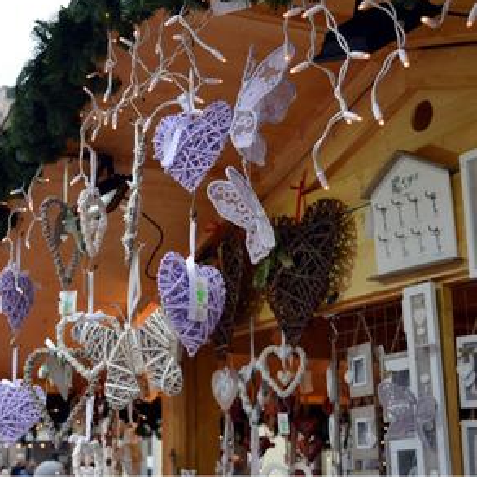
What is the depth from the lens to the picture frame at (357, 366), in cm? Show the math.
Opposite edges: (358, 344), (360, 397)
Actual span across the line of sight: about 33.6 cm
Span in pixels = sqrt((360 - 358)^2 + (397 - 344)^2) = 53 px
Focal length: about 950 px
Distance from the camera = focal length * actual span / span in pixels = 950 * 33.6 / 53 = 602.3 cm
